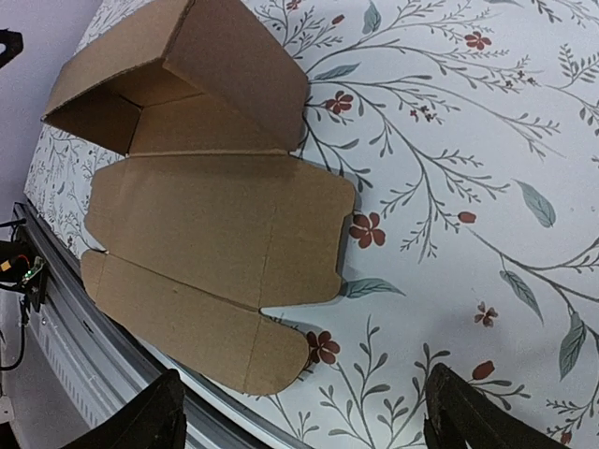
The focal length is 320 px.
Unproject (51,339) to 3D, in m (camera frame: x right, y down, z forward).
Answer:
(-0.321, 0.150, 0.304)

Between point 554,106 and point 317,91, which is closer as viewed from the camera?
point 554,106

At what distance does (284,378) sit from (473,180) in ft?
0.442

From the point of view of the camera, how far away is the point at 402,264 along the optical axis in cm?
14.2

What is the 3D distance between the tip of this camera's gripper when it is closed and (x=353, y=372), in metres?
0.060

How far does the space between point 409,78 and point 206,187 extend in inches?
5.56

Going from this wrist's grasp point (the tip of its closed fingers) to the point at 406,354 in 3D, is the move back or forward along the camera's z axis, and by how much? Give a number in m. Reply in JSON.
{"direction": "forward", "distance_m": 0.041}

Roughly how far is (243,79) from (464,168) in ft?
0.357

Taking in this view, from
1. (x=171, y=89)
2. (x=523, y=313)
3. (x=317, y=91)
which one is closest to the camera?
(x=523, y=313)

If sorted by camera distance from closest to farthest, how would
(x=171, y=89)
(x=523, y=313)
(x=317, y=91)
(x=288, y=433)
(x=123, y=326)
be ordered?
(x=523, y=313)
(x=288, y=433)
(x=317, y=91)
(x=171, y=89)
(x=123, y=326)

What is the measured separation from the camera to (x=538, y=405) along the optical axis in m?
0.100

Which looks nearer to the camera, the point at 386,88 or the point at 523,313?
the point at 523,313

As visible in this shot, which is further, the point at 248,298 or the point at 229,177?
the point at 229,177

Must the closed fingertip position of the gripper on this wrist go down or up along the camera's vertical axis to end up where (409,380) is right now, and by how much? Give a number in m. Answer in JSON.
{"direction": "down", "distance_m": 0.021}

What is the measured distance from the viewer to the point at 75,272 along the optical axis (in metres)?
0.289

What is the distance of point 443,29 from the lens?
148 mm

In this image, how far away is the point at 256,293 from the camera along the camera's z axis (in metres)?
0.173

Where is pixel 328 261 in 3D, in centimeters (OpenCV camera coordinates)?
(1.3, 1.9, 15.5)

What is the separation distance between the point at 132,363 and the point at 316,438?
0.167m

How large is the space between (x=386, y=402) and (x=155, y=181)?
218 millimetres

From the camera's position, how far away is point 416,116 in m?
0.149

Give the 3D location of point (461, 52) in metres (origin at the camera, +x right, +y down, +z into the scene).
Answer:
(0.087, -0.092, 0.141)

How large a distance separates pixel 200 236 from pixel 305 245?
76 mm

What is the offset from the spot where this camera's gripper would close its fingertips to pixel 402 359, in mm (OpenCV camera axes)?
(46, 11, 41)

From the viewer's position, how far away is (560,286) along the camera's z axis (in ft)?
0.350

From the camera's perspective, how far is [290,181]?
0.174 meters

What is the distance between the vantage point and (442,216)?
0.137 m
